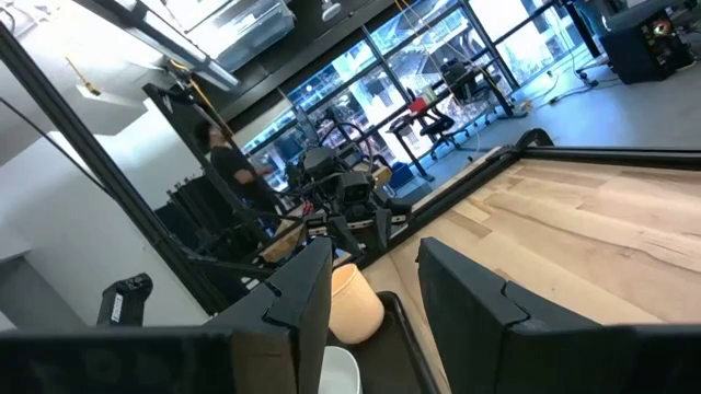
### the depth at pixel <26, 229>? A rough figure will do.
about 3.4 m

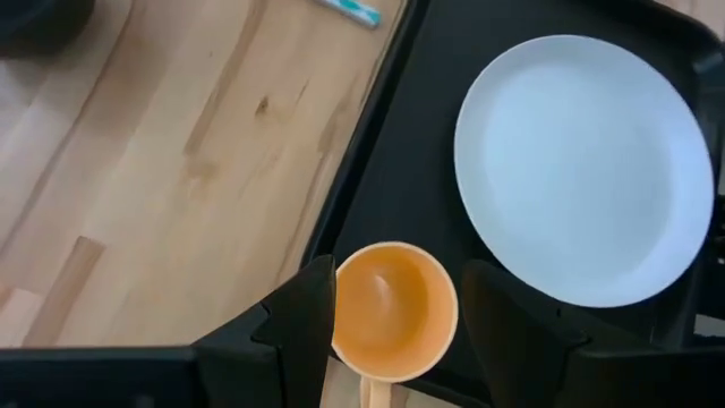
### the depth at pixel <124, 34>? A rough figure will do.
about 0.4 m

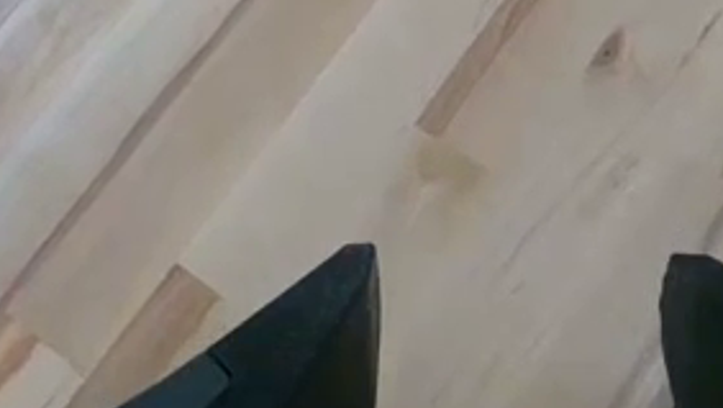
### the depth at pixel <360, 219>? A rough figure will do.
about 0.3 m

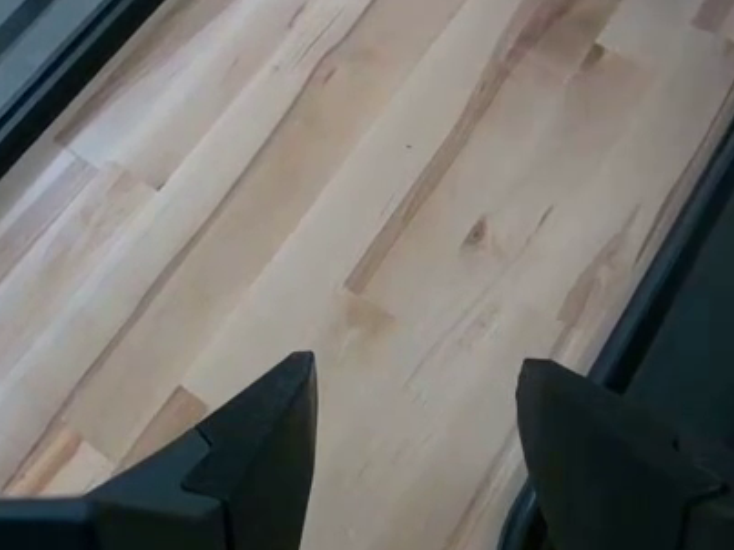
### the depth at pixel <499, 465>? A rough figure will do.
about 0.3 m

